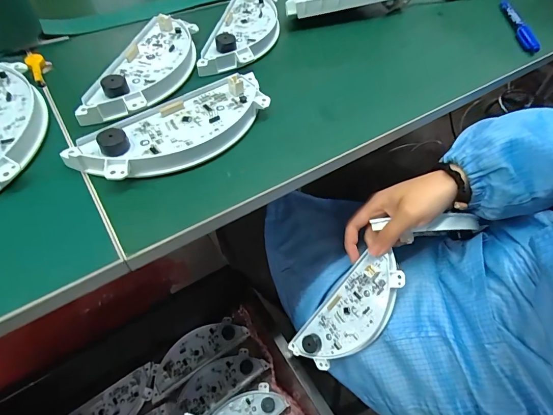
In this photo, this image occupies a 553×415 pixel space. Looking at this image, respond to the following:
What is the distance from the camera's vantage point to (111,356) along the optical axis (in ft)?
1.751

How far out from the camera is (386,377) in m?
0.383

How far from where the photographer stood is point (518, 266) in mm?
344

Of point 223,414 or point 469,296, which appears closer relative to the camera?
point 469,296

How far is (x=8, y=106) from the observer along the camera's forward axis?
286 mm

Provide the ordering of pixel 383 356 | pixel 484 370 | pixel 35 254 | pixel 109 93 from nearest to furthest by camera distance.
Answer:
pixel 35 254, pixel 109 93, pixel 484 370, pixel 383 356

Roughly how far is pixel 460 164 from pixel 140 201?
310mm

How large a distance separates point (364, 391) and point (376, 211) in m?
0.224

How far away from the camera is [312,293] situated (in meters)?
0.428

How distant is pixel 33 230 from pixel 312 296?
30.1 centimetres

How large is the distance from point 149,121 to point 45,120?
0.088m

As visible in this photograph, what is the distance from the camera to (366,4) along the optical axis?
0.426 m

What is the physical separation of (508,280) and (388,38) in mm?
323

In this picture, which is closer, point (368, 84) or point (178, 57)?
point (178, 57)

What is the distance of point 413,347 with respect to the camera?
1.209 feet

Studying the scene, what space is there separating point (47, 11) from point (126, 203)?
89.9cm

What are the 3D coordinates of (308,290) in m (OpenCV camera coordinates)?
(0.040, 0.106, 0.432)

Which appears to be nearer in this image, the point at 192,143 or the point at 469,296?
the point at 192,143

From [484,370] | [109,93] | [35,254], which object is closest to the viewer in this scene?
[35,254]

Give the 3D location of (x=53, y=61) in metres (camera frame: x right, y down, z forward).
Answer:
(-0.255, -0.167, 0.390)

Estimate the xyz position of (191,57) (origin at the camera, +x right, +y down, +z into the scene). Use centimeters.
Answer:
(-8.6, -15.1, 34.3)

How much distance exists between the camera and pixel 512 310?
0.333 metres

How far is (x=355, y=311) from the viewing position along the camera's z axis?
38.5 cm
